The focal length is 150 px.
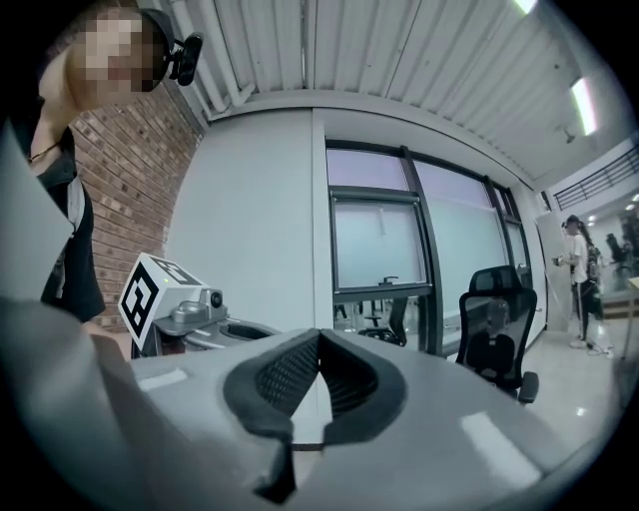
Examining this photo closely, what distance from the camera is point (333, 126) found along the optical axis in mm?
1232

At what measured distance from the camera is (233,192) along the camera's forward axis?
86.5 centimetres

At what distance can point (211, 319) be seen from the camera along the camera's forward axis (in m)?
0.14

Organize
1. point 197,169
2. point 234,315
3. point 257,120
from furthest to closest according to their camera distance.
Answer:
point 257,120 → point 197,169 → point 234,315

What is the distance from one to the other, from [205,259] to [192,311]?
87.2 centimetres

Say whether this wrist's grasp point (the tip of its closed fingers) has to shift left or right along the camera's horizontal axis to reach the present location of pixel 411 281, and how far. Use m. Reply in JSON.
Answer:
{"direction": "right", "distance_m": 0.770}

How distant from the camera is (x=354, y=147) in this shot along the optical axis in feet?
4.58

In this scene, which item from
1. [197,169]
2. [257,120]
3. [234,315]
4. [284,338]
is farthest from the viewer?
[257,120]

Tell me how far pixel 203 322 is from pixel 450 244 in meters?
1.87

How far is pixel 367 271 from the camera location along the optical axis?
1139 millimetres

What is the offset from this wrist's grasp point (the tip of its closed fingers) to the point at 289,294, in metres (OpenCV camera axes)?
(-0.159, 0.158, 0.657)

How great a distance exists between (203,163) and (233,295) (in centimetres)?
107.9

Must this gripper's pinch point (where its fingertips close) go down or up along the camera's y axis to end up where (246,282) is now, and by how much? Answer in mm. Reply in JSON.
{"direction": "down", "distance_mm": 101}

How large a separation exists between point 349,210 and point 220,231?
3.234 ft

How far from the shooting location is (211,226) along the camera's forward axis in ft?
2.66

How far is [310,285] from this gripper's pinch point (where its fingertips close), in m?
0.69

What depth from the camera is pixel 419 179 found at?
1.42 metres

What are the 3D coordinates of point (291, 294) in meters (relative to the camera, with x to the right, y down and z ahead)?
(-0.155, 0.211, 0.764)

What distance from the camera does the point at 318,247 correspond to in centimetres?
81.5

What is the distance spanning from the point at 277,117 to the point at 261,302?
1.54 m

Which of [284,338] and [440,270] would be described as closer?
[284,338]

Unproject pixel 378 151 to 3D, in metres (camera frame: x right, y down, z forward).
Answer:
(0.648, -1.153, 1.418)

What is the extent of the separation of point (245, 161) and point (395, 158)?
62.39 inches

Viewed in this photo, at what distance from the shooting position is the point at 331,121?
3.872 ft

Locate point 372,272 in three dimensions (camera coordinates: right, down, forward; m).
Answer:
(0.411, 0.144, 1.140)

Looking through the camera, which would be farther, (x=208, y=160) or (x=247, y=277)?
(x=208, y=160)

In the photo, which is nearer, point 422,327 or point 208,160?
point 208,160
